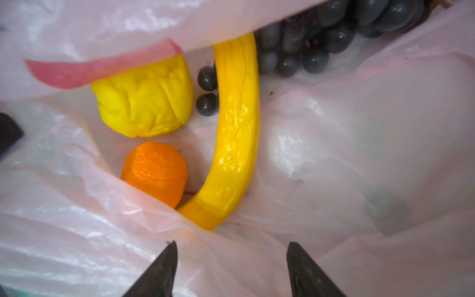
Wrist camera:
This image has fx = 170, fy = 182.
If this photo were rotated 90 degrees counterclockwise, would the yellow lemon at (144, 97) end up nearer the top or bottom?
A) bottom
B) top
A)
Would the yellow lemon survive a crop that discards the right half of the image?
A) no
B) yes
B)
